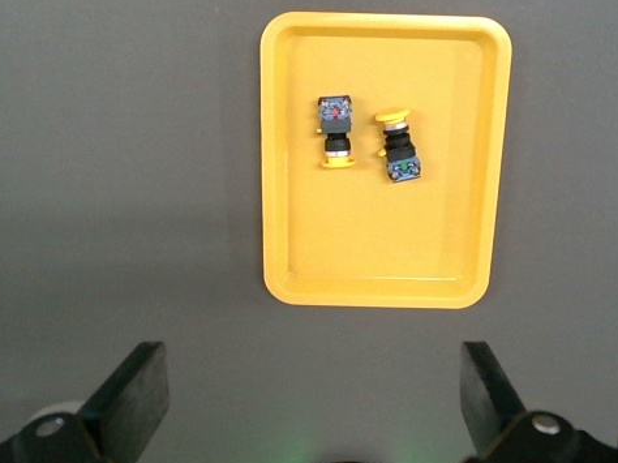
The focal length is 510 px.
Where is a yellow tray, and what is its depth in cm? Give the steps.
Position in the image: (352, 238)
Edges: (378, 305), (386, 14)
Span in the image = √((386 - 378)² + (305 - 14)²) = 291 px
Actual span ≈ 33.3 cm
Distance = focal length · actual span / span in the image = 510 · 33.3 / 291 = 58.4 cm
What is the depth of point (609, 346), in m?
0.639
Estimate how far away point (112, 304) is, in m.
0.640
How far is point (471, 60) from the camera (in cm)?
55.8
